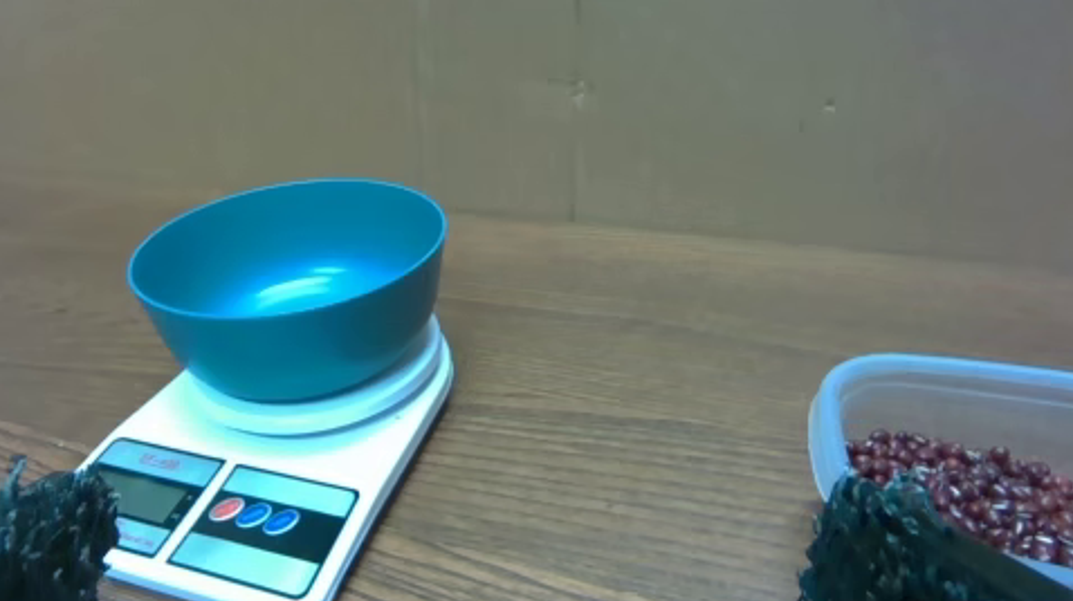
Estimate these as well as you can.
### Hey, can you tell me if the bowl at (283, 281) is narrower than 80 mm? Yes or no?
no

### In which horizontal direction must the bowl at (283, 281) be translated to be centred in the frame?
right

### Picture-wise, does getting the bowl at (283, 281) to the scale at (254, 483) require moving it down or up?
down

